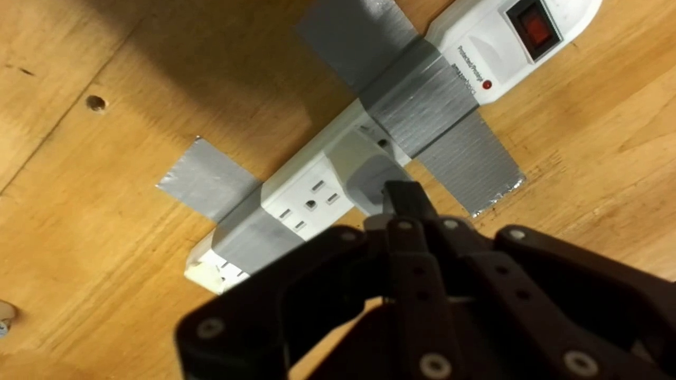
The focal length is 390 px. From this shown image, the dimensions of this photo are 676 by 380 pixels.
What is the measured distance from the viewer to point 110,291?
0.964 ft

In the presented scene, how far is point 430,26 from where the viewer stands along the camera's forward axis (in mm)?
208

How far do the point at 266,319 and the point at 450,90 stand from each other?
16.1cm

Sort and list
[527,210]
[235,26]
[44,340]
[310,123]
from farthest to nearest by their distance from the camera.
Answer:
[44,340] > [527,210] > [310,123] > [235,26]

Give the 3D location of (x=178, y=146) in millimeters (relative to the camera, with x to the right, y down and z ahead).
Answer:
(-98, -28, 236)

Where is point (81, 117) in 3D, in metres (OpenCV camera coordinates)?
(-0.146, -0.042, 0.219)

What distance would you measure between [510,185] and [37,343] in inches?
15.42

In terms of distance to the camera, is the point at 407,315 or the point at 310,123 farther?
the point at 310,123

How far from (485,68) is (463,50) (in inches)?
0.61

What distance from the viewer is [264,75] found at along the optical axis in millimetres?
217

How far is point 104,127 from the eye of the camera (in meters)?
0.22

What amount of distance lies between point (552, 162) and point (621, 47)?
0.08 meters

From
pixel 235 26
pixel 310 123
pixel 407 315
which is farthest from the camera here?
pixel 310 123

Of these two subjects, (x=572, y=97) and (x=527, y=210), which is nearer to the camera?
(x=572, y=97)

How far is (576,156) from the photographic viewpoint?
271 mm

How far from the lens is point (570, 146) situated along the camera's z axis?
266mm

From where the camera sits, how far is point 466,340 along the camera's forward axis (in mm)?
82

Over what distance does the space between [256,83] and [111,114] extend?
84mm

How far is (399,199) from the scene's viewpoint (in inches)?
5.93

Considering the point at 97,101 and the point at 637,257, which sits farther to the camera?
the point at 637,257

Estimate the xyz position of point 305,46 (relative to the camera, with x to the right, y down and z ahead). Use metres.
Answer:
(-0.019, -0.079, 0.211)

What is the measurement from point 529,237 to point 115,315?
314 millimetres

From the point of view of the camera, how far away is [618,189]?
0.961ft
